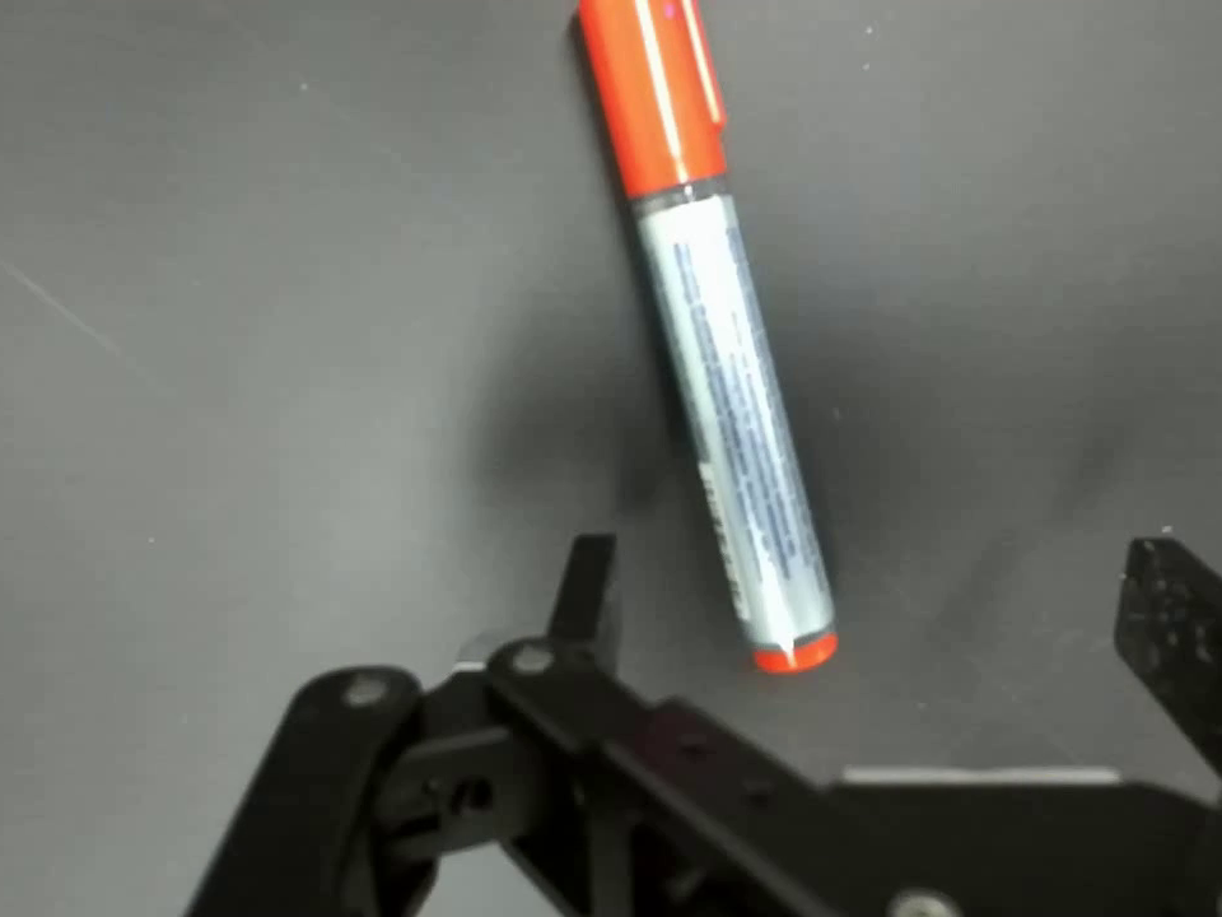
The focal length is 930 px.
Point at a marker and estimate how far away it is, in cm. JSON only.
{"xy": [722, 405], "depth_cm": 17.0}
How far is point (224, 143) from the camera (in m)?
0.164
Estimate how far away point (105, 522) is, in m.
0.177
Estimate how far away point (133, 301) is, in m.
0.168
